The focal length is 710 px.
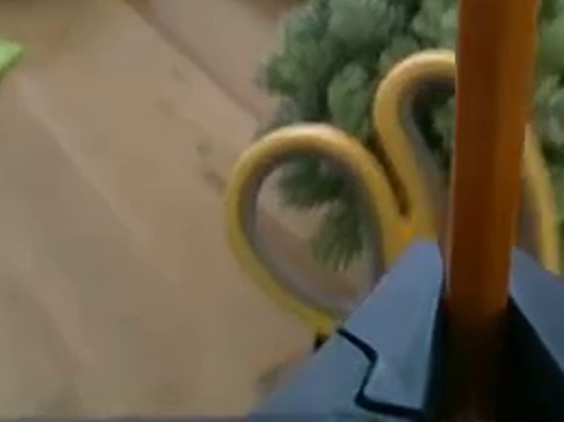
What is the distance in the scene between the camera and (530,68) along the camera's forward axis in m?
0.070

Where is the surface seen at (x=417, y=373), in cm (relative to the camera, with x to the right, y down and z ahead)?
(1.3, 1.5, 6.6)

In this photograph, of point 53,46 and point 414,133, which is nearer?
point 414,133

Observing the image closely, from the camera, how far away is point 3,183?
38.3 cm

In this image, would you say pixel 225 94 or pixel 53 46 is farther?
pixel 53 46

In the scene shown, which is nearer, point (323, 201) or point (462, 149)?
point (462, 149)

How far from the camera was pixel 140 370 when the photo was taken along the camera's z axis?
0.296 metres

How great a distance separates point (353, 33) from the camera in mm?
220

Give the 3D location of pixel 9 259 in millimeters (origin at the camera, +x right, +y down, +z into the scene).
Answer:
(-120, 21, 346)

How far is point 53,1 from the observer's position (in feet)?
1.671

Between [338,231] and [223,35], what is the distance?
0.818ft

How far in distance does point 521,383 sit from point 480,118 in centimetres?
3.0

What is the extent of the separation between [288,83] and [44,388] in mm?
154

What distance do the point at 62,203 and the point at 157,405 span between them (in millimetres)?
129

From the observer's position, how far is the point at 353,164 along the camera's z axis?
0.539 feet

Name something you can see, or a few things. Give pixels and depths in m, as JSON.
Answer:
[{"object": "orange pencil", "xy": [495, 1], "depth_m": 0.065}]

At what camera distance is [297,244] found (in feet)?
1.081

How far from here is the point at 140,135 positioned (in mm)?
397
